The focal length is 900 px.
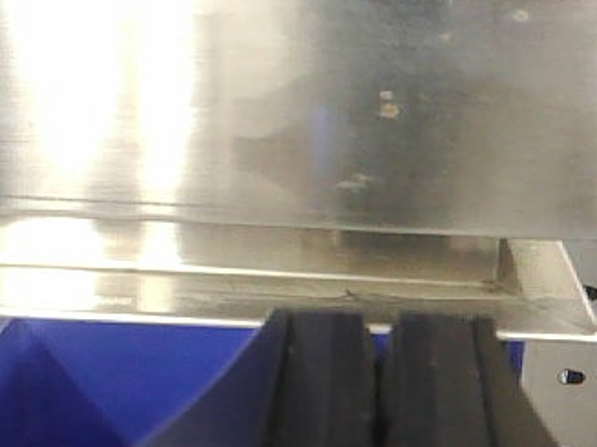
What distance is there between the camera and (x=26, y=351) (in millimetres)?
932

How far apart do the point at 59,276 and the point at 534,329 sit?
0.142m

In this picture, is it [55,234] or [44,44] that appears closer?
[44,44]

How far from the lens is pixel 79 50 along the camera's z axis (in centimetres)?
24.0

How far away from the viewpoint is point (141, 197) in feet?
0.834

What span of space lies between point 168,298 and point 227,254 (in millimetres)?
22

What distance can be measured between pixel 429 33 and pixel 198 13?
0.061 m

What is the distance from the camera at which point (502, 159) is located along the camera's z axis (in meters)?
0.243

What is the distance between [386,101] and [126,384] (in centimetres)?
71.2

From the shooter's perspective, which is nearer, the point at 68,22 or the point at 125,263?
the point at 68,22

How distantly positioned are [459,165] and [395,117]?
2.2cm

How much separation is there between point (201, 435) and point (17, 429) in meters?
0.939

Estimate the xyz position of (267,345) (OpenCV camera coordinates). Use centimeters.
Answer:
(-0.4, 1.4, 10.7)

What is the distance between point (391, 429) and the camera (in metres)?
0.086

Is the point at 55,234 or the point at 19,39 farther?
the point at 55,234

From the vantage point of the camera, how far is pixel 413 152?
24.4 cm

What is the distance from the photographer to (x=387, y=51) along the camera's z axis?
0.235m

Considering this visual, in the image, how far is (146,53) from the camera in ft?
0.784

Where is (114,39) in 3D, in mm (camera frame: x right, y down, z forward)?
(-48, -48, 239)

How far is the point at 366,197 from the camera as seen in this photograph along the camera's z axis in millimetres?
250

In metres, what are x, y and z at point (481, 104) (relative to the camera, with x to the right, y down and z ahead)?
(0.049, -0.032, 0.238)
